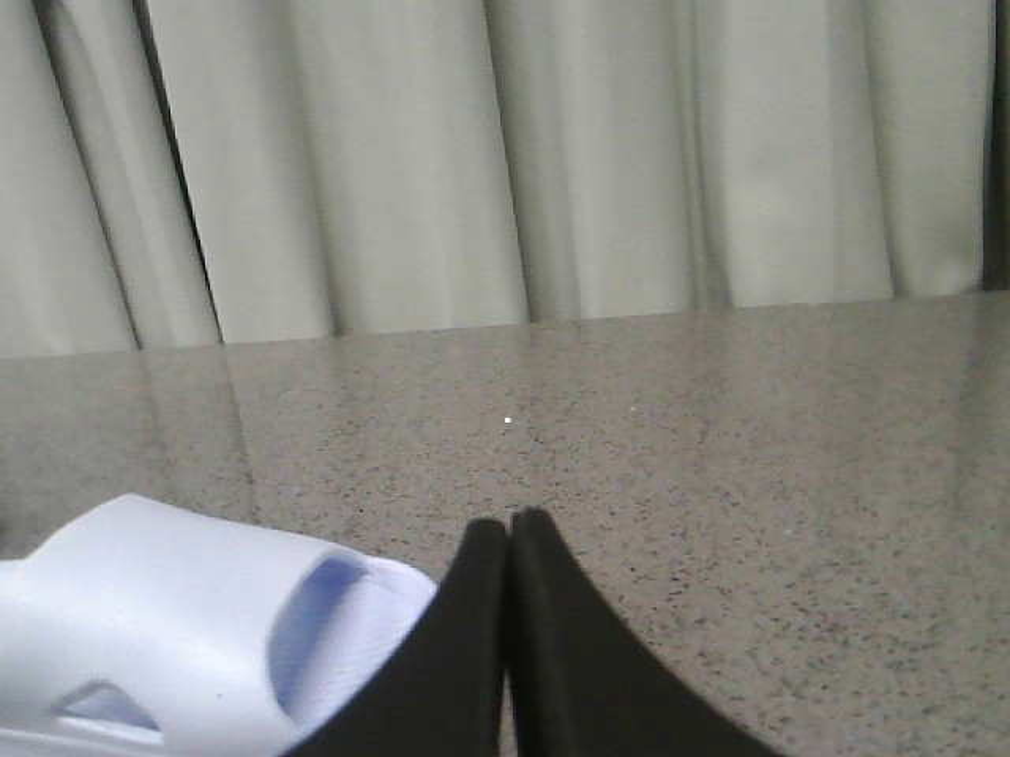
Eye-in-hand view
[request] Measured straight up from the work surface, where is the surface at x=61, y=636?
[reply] 0.048m.
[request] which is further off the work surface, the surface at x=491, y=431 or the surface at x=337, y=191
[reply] The surface at x=337, y=191.
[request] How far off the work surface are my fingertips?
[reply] 0.107m.
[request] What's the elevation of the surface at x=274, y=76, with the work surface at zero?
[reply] 0.208m.
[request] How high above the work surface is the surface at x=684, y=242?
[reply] 0.055m.
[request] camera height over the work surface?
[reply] 0.174m.
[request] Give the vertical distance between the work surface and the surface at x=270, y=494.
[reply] 0.000m.
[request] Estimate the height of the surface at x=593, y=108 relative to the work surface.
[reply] 0.164m.
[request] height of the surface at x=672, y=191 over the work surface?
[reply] 0.096m.
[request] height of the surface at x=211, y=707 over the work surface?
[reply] 0.032m.
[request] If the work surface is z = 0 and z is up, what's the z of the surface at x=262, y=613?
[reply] 0.041m.
